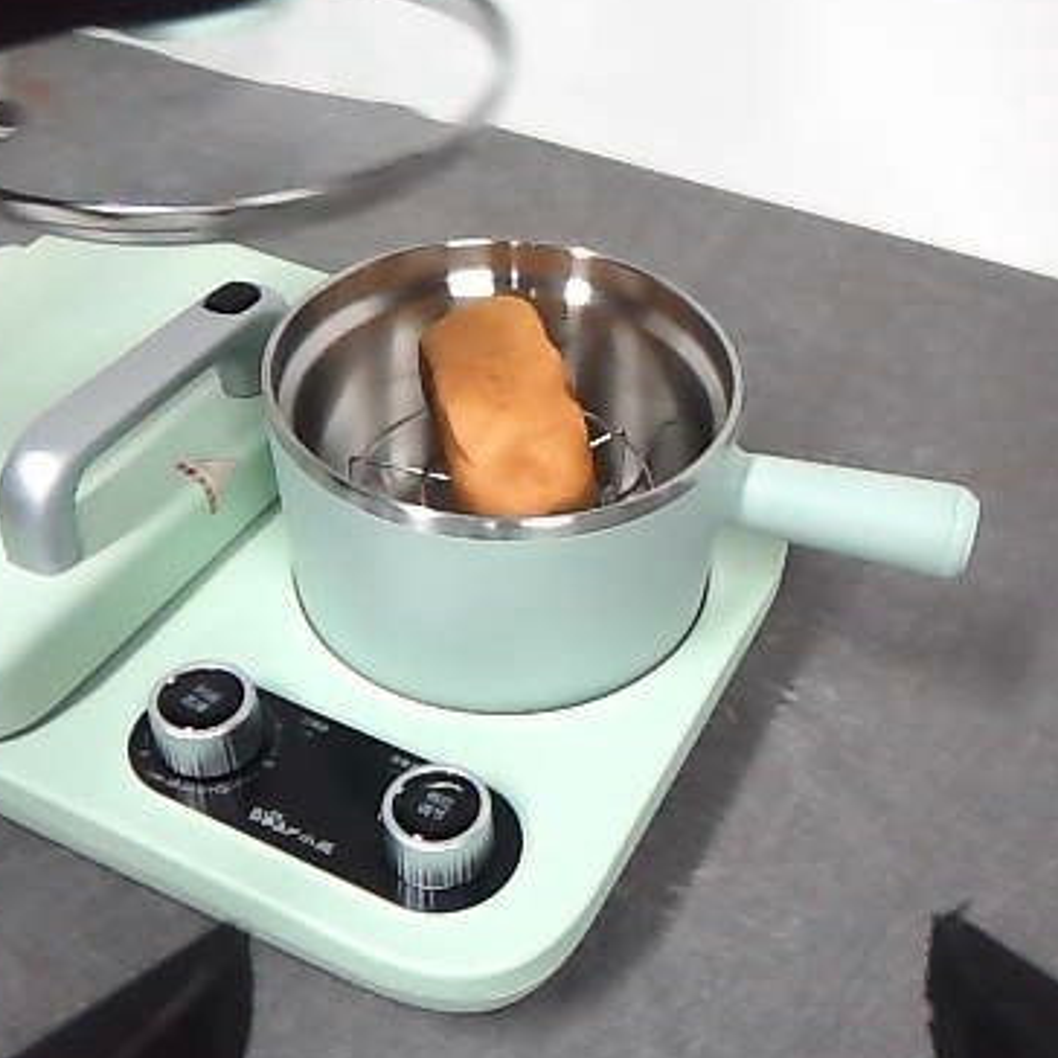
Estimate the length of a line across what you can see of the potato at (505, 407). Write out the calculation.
Actual size ≈ 4.6 cm
Endpoints: (435, 419), (573, 397)
Apparent size = √((573 - 435)² + (419 - 397)²) = 140 px
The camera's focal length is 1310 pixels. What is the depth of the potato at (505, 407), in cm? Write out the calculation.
Distance from the camera = focal length · actual size / apparent size = 1310 · 4.6 / 140 = 43.0 cm
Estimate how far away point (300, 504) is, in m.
0.41
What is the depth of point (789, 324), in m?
0.70
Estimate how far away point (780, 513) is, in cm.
43.1
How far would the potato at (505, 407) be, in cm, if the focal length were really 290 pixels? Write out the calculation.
Distance from the camera = focal length · actual size / apparent size = 290 · 4.6 / 140 = 9.5 cm
